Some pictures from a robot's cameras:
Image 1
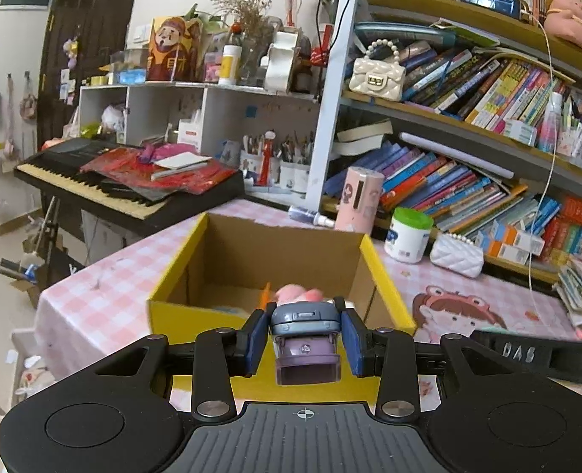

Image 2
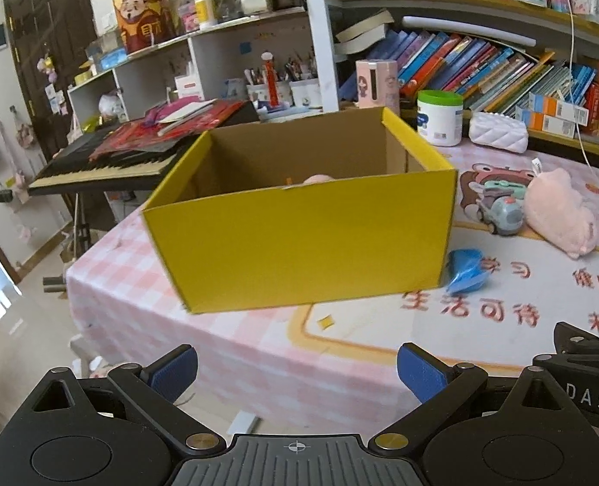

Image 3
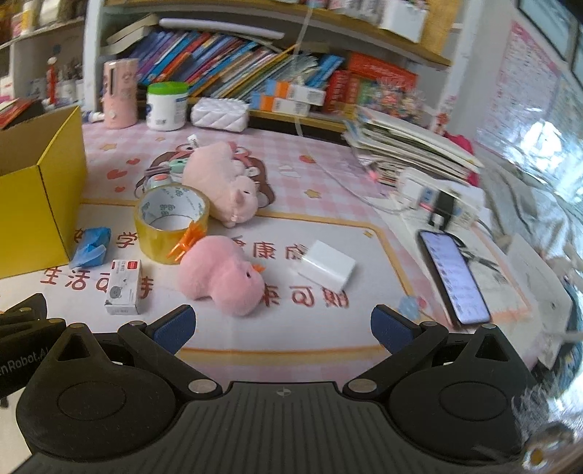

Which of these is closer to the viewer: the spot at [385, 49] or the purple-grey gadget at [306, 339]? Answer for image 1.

The purple-grey gadget at [306, 339].

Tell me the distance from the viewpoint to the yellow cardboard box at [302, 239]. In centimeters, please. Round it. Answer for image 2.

Approx. 25 cm.

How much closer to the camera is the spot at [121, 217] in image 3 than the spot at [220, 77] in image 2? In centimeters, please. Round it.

63 cm.

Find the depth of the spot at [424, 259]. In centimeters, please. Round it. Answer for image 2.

Approx. 26 cm.

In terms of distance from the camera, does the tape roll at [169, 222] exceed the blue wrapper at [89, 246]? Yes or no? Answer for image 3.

Yes.

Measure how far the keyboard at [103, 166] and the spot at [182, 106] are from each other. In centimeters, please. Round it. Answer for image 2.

Approx. 29 cm.

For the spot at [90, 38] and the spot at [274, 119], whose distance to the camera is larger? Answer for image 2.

The spot at [90, 38].

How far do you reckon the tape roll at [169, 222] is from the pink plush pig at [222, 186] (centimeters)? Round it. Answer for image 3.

Approx. 8 cm.

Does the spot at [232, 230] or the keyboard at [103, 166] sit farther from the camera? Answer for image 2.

The keyboard at [103, 166].

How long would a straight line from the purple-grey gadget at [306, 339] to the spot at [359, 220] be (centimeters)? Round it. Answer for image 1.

Approx. 58 cm.

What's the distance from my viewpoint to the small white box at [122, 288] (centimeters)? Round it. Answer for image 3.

Approx. 22 cm.

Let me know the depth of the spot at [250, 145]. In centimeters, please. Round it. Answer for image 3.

Approx. 54 cm.

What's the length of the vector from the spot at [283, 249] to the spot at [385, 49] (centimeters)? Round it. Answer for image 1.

Approx. 56 cm.

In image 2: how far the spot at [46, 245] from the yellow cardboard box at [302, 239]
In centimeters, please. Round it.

Approx. 272 cm.

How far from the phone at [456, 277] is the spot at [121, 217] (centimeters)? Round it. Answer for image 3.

Approx. 45 cm.

